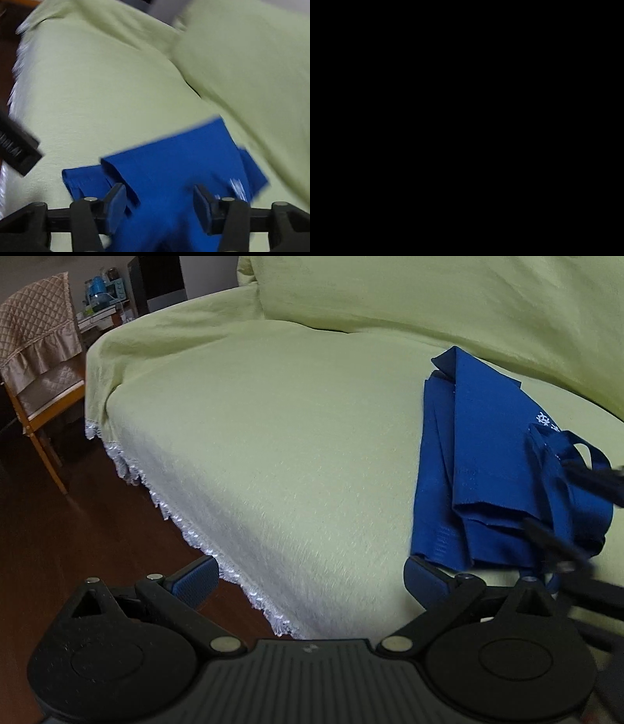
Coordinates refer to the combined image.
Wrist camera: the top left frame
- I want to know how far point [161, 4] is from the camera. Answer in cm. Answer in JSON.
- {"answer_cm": 281.5}
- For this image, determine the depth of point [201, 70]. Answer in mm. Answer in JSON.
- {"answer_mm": 903}
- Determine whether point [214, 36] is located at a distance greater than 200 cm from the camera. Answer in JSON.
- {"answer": false}
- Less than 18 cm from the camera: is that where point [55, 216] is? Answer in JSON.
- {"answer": true}
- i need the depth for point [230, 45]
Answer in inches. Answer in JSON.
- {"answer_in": 32.4}
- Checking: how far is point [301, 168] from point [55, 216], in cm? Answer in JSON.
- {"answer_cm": 62.1}
